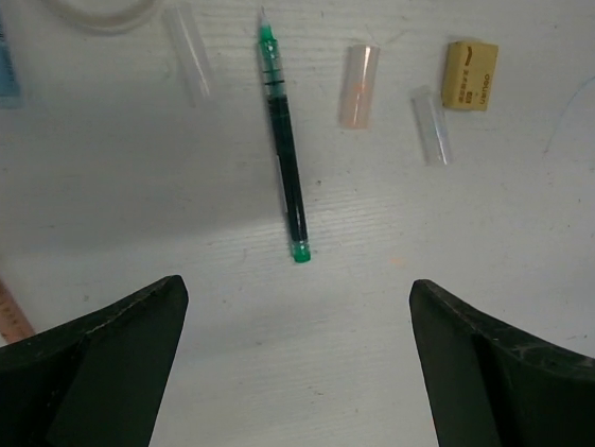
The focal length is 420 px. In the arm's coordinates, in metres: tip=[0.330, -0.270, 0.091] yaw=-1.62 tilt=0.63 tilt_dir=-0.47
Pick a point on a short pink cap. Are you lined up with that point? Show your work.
Short pink cap: at (360, 85)
Where the gripper would land if lowered straight down: (260, 227)
Offset right in the image: about 0.053 m
Offset up in the image: about 0.072 m
Image right, in the arm's axes = (cos(yaw), sin(yaw)) = (cos(-1.62), sin(-1.62)) = (-0.049, -0.999)
Image up, in the arm's axes = (-sin(yaw), cos(yaw)) = (0.999, -0.049)
Move = offset right * image right + offset up * image up = 0.053 * (-0.049, -0.999) + 0.072 * (0.999, -0.049) = (0.069, -0.056) m
Target = tip + move = (0.330, -0.270) + (0.069, -0.056) = (0.399, -0.326) m
Distance to move = sqrt(0.069^2 + (-0.056)^2) = 0.089 m
Lined up (within 0.02 m)? 0.089 >= 0.02, so no
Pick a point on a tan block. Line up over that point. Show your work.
Tan block: at (470, 74)
Where the gripper would land if lowered straight down: (260, 227)
Offset right in the image: about 0.106 m
Offset up in the image: about 0.076 m
Image right, in the arm's axes = (cos(yaw), sin(yaw)) = (cos(-1.62), sin(-1.62)) = (-0.049, -0.999)
Image up, in the arm's axes = (-sin(yaw), cos(yaw)) = (0.999, -0.049)
Move = offset right * image right + offset up * image up = 0.106 * (-0.049, -0.999) + 0.076 * (0.999, -0.049) = (0.071, -0.110) m
Target = tip + move = (0.330, -0.270) + (0.071, -0.110) = (0.401, -0.380) m
Distance to move = sqrt(0.071^2 + (-0.110)^2) = 0.131 m
Lined up before moving (within 0.02 m)? 0.131 >= 0.02, so no
